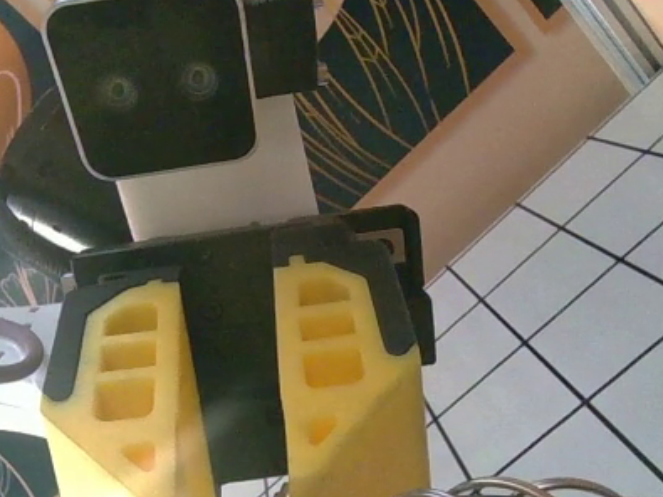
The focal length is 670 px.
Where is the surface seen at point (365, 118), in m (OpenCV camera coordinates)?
(0.036, -0.146, 0.771)

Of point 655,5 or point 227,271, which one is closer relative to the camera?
point 227,271

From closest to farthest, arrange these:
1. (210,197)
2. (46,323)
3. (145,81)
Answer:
(145,81) < (210,197) < (46,323)

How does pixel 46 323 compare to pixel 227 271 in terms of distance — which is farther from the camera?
pixel 46 323

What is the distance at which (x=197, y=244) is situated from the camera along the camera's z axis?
0.16m

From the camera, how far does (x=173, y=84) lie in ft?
0.50

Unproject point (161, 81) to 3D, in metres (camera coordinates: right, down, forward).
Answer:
(-0.039, -0.039, 0.152)

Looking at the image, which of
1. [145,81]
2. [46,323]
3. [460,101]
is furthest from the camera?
[460,101]

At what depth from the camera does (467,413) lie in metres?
0.56

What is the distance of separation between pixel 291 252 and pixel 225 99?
39 millimetres

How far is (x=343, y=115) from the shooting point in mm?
766

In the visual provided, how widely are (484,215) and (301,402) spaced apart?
739 millimetres

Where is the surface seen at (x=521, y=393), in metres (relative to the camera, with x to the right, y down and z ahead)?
(0.148, 0.115, 0.532)

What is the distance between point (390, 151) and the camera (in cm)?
78.6

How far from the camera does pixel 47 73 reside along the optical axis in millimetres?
697

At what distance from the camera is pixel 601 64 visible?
79.3cm

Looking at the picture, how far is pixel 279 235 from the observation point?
16.1 cm

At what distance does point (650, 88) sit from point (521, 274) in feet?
0.83

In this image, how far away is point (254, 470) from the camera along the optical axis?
0.18 meters

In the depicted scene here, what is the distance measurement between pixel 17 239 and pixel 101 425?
0.16 meters

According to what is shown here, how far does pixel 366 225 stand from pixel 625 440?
333 millimetres

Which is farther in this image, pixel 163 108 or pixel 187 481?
pixel 163 108

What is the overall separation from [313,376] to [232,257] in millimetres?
52
